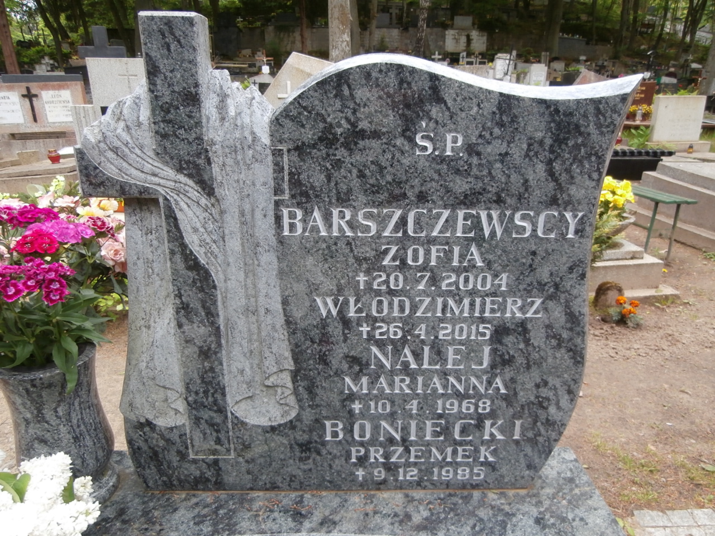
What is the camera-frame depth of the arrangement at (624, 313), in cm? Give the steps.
Edge pixels: (604, 311), (641, 325)
True span parallel to the image plane ≈ 20.5 cm
Span in pixels = √((641 − 604)² + (325 − 311)²) = 40 px
Focal length ≈ 500 px
Distance = focal length × true span / span in pixels = 500 × 20.5 / 40 = 256.2 cm
